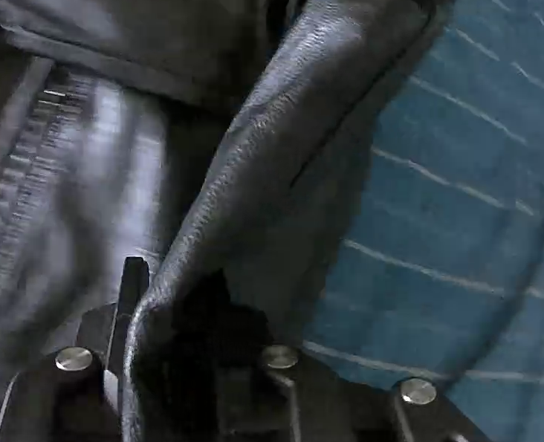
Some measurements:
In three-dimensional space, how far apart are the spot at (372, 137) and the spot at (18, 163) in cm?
Approximately 18.6 cm
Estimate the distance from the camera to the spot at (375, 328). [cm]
Approximately 23.5 cm
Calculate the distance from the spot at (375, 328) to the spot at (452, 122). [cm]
Approximately 13.2 cm
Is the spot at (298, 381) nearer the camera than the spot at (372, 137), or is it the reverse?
The spot at (298, 381)
